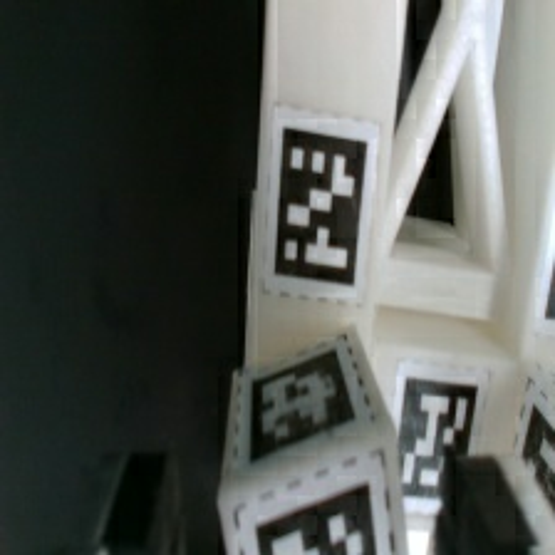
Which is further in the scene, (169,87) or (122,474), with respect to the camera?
(169,87)

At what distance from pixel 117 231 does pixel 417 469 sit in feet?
0.48

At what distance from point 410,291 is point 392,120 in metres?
0.03

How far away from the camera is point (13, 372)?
19.6 cm

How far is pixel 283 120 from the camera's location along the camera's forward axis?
8.9cm

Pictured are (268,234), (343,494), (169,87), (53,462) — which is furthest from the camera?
(53,462)

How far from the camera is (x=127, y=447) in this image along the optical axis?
0.21 metres

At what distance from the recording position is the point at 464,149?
0.11 m

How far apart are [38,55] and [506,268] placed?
0.19 m

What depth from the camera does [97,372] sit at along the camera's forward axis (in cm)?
19.9

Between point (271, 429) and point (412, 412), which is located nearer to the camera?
point (271, 429)

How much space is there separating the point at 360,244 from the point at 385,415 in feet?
0.10

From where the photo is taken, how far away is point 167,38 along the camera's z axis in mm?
175

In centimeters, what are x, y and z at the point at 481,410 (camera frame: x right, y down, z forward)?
(5.4, 2.1, 10.6)

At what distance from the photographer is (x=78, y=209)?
184 mm

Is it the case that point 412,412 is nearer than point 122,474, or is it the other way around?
point 122,474

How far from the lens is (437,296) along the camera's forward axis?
108 mm

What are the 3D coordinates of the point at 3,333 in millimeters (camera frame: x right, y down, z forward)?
(-136, 17, 192)

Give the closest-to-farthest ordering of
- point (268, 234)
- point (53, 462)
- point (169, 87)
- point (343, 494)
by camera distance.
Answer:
point (343, 494) → point (268, 234) → point (169, 87) → point (53, 462)

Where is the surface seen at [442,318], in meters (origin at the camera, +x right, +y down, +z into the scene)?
(0.045, 0.007, 0.110)

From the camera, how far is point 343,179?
9.3 cm

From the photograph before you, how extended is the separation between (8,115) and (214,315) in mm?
105

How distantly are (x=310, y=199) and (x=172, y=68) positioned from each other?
110 mm
